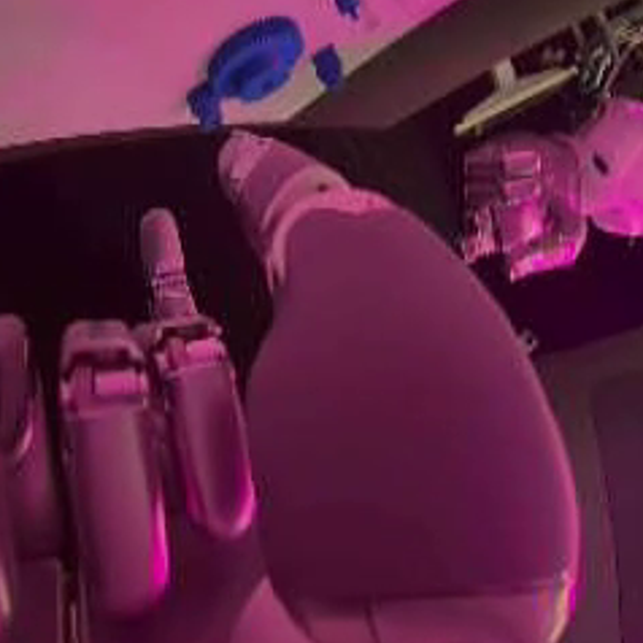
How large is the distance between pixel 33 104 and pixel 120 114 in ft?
0.203

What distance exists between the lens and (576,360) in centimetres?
250.7

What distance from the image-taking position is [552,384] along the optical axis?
250.6 cm

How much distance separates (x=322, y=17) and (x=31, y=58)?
0.539 ft

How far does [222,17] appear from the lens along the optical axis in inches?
5.72

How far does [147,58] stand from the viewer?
0.143 m

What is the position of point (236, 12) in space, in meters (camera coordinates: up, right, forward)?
(0.121, -0.038, 0.147)

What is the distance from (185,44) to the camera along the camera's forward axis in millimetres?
151

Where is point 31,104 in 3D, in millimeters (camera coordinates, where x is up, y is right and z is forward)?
(79, -130, 118)

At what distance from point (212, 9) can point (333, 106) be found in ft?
0.922

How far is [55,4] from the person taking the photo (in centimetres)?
8.0

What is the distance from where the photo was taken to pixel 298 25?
18.7 cm

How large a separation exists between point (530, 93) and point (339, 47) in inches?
56.69

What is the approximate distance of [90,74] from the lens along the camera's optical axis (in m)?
0.128

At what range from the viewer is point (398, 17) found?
0.235 metres

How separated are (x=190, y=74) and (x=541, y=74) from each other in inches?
62.49

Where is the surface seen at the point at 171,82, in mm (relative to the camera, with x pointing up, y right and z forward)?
(110, -83, 177)
